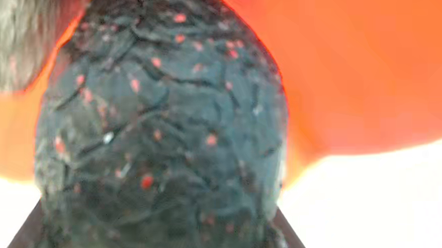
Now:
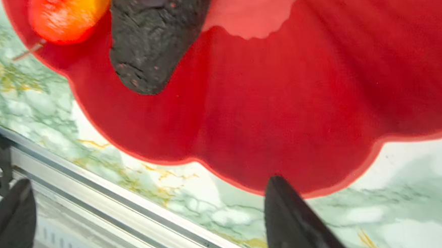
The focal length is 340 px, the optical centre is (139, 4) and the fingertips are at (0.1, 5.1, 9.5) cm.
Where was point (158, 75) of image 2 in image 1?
[17, 74]
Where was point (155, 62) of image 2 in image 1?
[10, 57]
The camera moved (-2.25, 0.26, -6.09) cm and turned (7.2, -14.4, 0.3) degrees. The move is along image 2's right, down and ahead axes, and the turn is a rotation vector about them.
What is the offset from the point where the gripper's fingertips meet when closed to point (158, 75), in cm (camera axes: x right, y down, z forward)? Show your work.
In image 1: (17, 74)
Lens distortion: small
Corrected for the turn = (17, 74) rotated by (-7.2, 14.4, -0.3) degrees = (105, 115)
Shift in x = 105 - 158 = -53 px
Pixels from centre = 105 - 139 = -34 px
Depth = (focal length × move right - pixels from centre × move ahead) / shift = (340 × (-2.25) - (-34) × (-6.09)) / (-53) = (-765 - 207.06) / (-53) = -972.06 / (-53) = 18.3 cm
Right of the camera ≈ 1.0 cm
Down from the camera ≈ 3.6 cm
From the fingertips = (right, down, depth) - fingertips = (1.0, 3.6, 18.3) - (0.1, 5.1, 9.5) = (0.9, -1.5, 8.8) cm
Is that point where the fingertips would close? no
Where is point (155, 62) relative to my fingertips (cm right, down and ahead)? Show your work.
In image 1: (10, 57)
Lens distortion: small
Corrected for the turn = (10, 57) rotated by (-7.2, 14.4, -0.3) degrees = (99, 98)
Shift in x = 99 - 155 = -56 px
Pixels from centre = 99 - 139 = -40 px
Depth = (focal length × move right - pixels from centre × move ahead) / shift = (340 × (-2.25) - (-40) × (-6.09)) / (-56) = (-765 - 243.6) / (-56) = -1008.6 / (-56) = 18.0 cm
Right of the camera ≈ 0.9 cm
Down from the camera ≈ 2.9 cm
From the fingertips = (right, down, depth) - fingertips = (0.9, 2.9, 18.0) - (0.1, 5.1, 9.5) = (0.8, -2.2, 8.5) cm
Is that point where the fingertips would close? no
